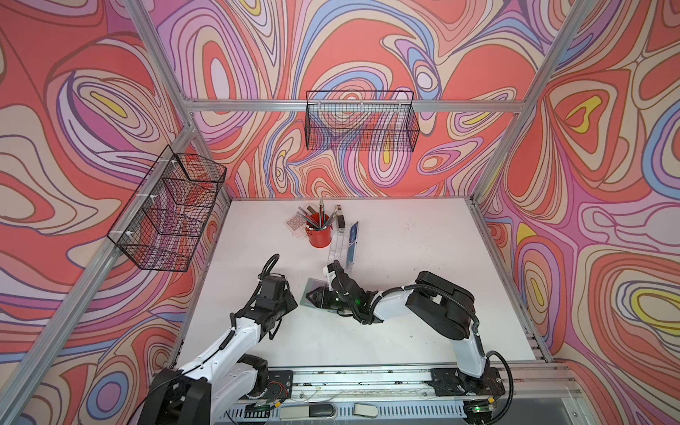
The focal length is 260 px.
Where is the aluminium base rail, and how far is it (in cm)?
(423, 395), 73.5 cm
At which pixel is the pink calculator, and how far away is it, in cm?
(296, 223), 112.2 cm
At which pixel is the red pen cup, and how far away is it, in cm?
(318, 230), 100.6 cm
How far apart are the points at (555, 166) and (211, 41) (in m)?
1.132
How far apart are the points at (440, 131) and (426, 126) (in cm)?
6.9
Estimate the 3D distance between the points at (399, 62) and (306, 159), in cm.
50.6
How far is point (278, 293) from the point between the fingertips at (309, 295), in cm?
21.3
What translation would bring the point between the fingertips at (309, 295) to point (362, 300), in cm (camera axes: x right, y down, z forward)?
17.1, -2.5, -13.9
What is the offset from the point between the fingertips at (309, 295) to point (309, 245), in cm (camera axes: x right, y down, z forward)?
-2.2, -16.0, 17.9
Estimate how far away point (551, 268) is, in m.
0.827
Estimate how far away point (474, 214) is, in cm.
122.0
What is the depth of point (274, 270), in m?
0.779
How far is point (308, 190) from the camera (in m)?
1.248
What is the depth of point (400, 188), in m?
1.252
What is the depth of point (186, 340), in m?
0.831
